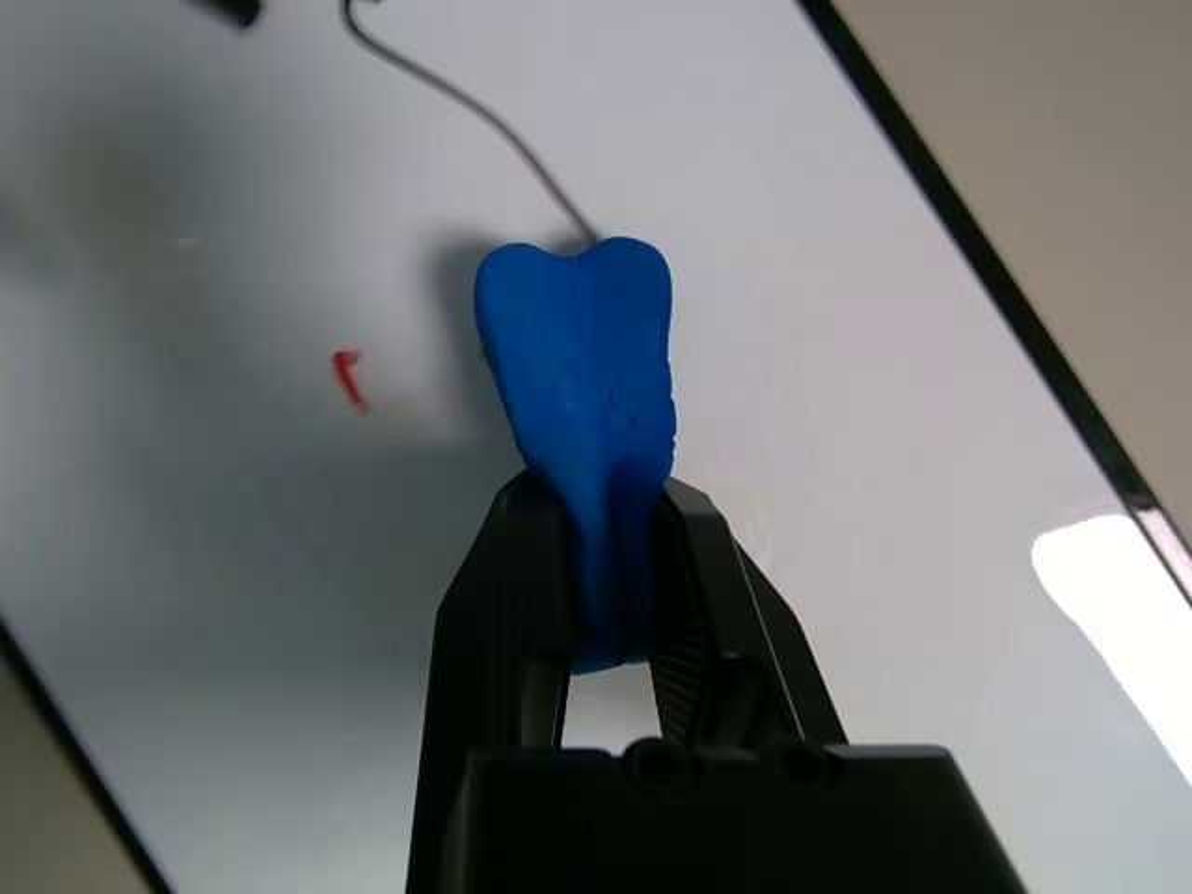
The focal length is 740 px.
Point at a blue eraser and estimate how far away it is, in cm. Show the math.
Position in the image: (572, 326)
Endpoints: (571, 258), (594, 669)
Size in pixels = √((594 - 571)² + (669 - 258)²) = 412 px
Physical size ≈ 6.8 cm
Depth = focal length × physical size / size in pixels = 740 × 6.8 / 412 = 12.2 cm
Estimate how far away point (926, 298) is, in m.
0.169
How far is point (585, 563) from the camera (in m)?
0.114
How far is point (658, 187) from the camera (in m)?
0.163
